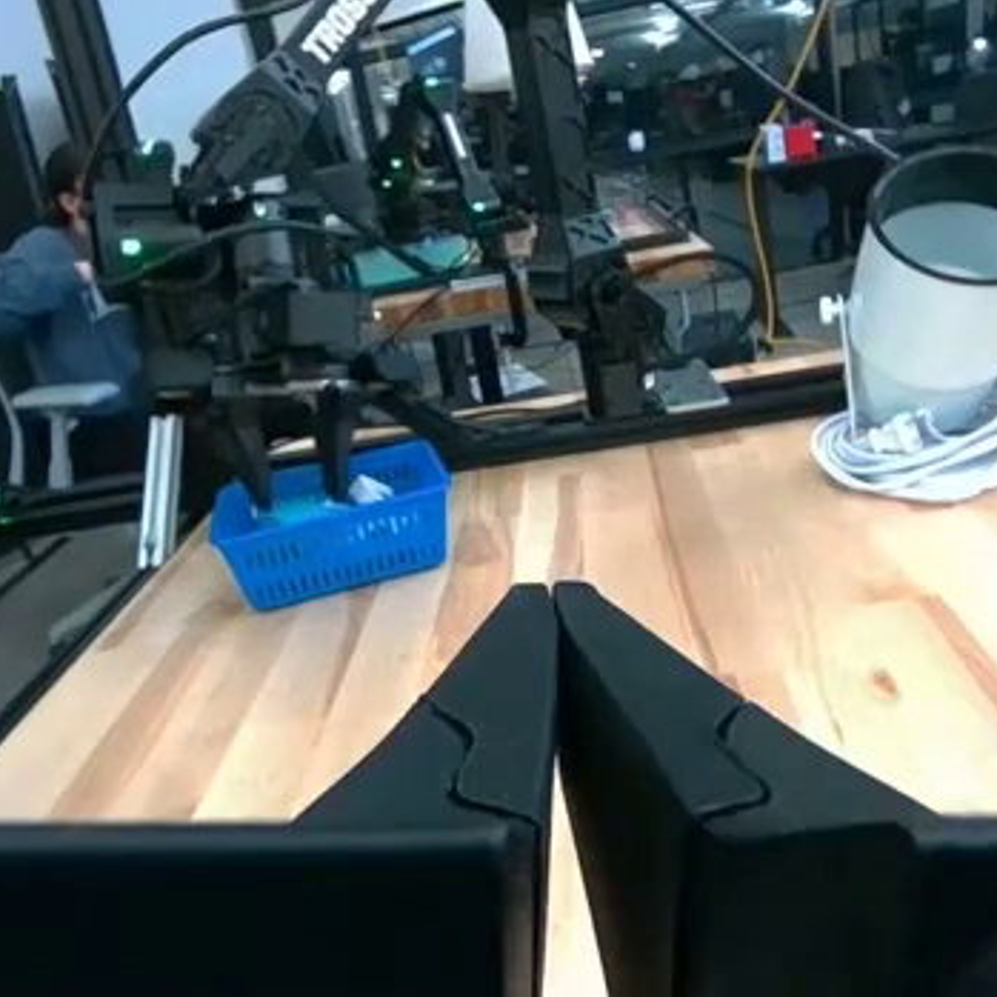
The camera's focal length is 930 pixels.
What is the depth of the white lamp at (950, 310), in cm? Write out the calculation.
Real size ≈ 20.8 cm
Edge pixels: (937, 501), (961, 151)
Apparent size = √((961 − 937)² + (501 − 151)²) = 351 px
Depth = focal length × real size ÷ apparent size = 930 × 20.8 ÷ 351 = 55.1 cm
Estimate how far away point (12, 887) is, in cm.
3.4
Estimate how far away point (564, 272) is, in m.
0.70
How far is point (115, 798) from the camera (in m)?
0.43
